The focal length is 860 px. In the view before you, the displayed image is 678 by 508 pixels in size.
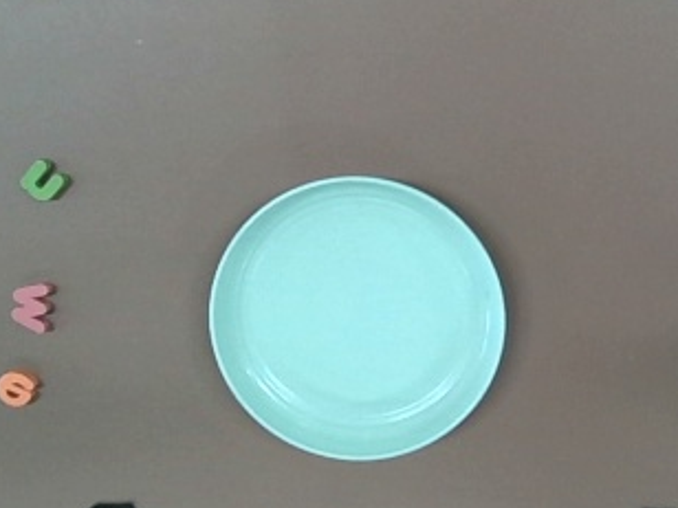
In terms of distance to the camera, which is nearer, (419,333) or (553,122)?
(553,122)

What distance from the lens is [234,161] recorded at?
592mm

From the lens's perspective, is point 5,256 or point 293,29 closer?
point 293,29

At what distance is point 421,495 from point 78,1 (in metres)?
0.418

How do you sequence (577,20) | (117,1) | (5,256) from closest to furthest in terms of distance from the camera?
(577,20)
(117,1)
(5,256)

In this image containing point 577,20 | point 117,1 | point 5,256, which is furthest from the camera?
point 5,256

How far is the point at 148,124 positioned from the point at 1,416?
0.245 m

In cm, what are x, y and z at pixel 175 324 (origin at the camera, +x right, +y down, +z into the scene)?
(-11.4, 4.9, 62.4)

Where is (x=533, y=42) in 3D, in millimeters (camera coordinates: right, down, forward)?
(128, -139, 545)

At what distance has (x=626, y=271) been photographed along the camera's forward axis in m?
0.569

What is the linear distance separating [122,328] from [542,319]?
0.297 m

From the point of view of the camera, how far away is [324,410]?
615 millimetres

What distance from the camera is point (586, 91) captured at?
54.7cm

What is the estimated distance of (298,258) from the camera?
1.948 ft

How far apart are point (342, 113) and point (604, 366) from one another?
0.832 feet

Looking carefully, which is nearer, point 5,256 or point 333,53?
point 333,53

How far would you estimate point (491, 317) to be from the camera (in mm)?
571

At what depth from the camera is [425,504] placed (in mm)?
629

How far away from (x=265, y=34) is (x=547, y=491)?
37.9 centimetres

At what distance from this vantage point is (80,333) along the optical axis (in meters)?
0.636

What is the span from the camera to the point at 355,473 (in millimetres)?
631

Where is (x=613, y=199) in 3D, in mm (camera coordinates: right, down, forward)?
(186, -37, 560)

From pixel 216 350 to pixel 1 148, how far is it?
0.203 meters
